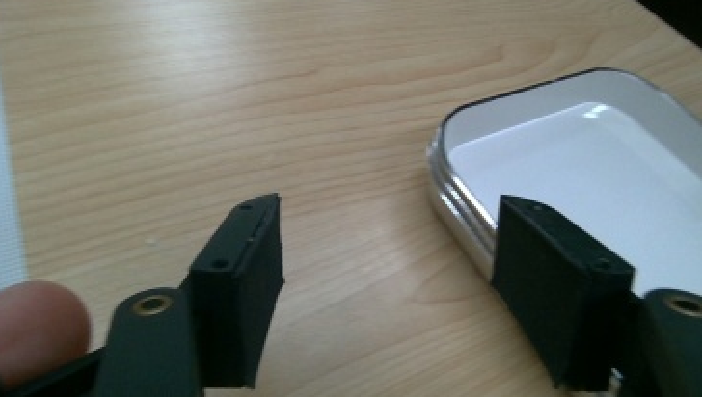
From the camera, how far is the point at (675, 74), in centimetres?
31.0 cm
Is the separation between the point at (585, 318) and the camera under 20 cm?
yes
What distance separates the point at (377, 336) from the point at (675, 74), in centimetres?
31.9 cm
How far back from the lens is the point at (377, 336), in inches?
5.7 in
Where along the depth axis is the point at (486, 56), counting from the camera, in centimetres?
26.7 cm
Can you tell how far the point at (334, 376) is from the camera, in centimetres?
13.5 cm
